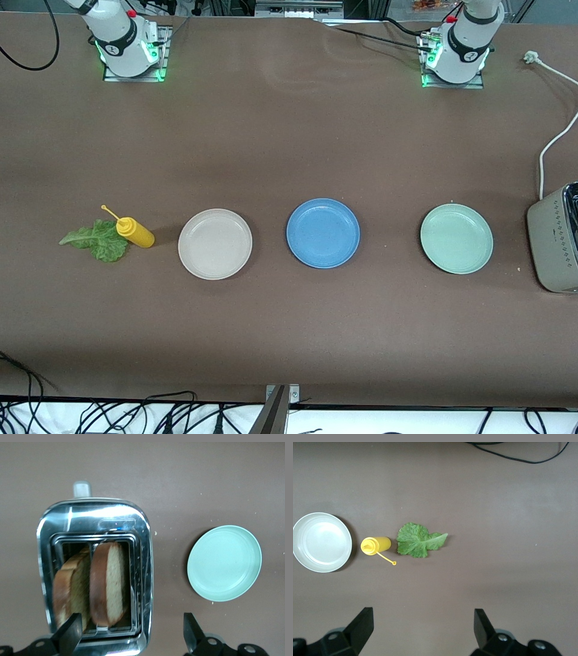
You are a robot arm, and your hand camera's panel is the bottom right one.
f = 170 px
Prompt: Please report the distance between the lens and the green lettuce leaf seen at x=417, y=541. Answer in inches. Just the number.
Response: 22.3

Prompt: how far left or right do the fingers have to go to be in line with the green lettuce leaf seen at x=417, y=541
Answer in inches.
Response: 1.8 left

